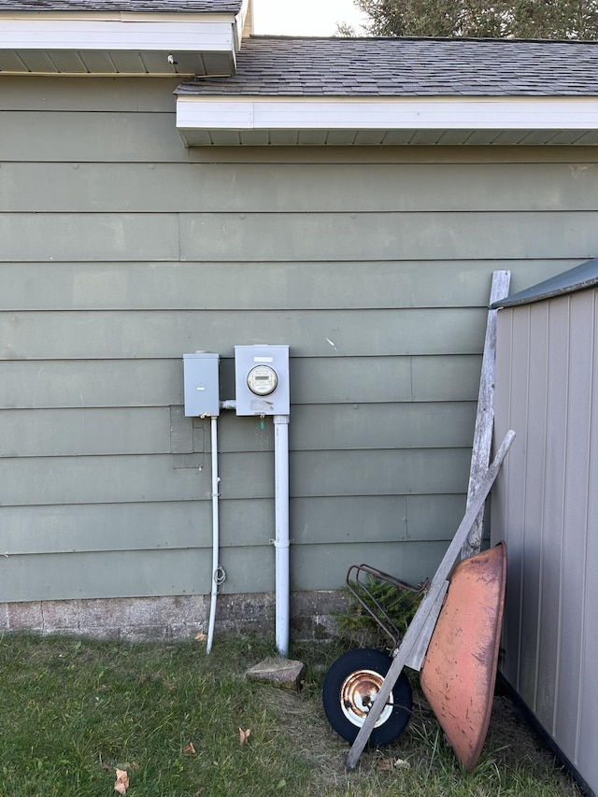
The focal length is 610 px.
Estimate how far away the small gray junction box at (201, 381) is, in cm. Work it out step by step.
Endpoints: (200, 352), (201, 418)
Real span ≈ 33.3 cm
Span in the image = √((201 - 200)² + (418 - 352)²) = 66 px
Depth = focal length · real span / span in the image = 610 · 33.3 / 66 = 307.8 cm
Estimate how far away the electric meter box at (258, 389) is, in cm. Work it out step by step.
Endpoints: (260, 345), (260, 416)
Real span ≈ 36.2 cm
Span in the image = 416 - 345 = 71 px
Depth = focal length · real span / span in the image = 610 · 36.2 / 71 = 311.0 cm
